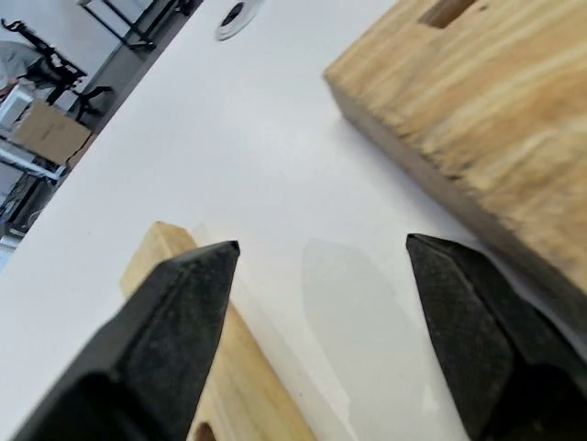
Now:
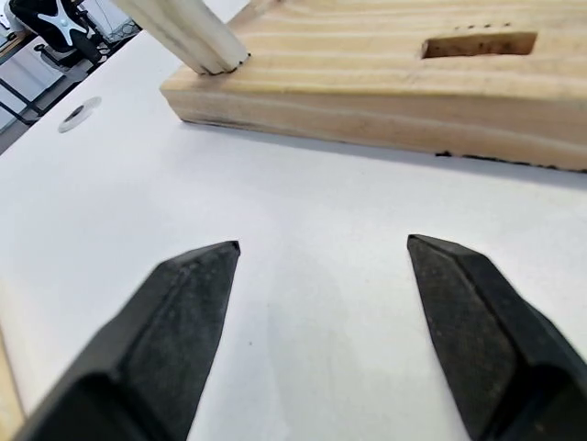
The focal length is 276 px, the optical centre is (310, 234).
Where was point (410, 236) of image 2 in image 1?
on the gripper
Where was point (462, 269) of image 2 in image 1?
on the gripper
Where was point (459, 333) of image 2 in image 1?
on the gripper
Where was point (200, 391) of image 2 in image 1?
on the gripper
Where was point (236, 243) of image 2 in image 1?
on the gripper
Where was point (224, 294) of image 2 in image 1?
on the gripper
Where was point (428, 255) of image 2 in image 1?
on the gripper
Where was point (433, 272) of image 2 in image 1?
on the gripper
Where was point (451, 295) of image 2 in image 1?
on the gripper
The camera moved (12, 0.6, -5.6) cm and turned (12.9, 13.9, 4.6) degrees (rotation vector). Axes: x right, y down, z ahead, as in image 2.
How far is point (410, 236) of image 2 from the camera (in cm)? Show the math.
Match in image 1: it moves with the camera, so can't triangulate
Depth ≈ 9.6 cm
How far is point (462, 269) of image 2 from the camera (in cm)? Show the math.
Match in image 1: it moves with the camera, so can't triangulate
Depth ≈ 6.5 cm
